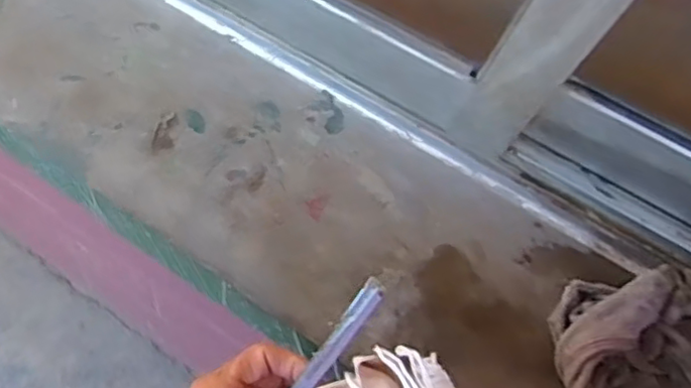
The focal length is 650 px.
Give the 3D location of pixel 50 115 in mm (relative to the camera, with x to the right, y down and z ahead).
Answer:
(-265, -71, 538)

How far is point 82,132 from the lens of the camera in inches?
21.22

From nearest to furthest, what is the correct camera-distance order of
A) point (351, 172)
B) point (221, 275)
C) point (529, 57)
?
point (529, 57)
point (221, 275)
point (351, 172)

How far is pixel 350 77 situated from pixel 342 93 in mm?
22

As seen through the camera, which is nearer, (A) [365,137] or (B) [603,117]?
(B) [603,117]

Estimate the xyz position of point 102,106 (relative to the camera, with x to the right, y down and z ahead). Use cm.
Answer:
(-22.2, -8.0, 55.3)

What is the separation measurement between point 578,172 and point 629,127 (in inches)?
2.51

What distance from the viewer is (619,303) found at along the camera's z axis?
1.630 ft

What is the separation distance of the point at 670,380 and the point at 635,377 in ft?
0.09

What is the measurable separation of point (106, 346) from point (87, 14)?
36.72 inches

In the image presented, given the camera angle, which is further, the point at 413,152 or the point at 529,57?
the point at 413,152

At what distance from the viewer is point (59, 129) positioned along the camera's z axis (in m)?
0.54

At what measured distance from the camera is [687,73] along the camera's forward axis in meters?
0.64

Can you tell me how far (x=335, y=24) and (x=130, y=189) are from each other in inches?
8.46

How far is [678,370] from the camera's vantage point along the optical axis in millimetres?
511

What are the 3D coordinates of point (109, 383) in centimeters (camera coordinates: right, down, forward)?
(-50.1, 40.2, 128.9)

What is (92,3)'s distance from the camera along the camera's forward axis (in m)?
0.59

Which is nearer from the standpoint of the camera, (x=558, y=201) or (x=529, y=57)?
(x=529, y=57)

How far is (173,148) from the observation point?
1.794ft

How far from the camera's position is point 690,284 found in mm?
501

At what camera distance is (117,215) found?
532 millimetres

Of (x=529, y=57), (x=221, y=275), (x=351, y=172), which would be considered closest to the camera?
(x=529, y=57)

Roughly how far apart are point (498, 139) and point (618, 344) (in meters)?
0.17
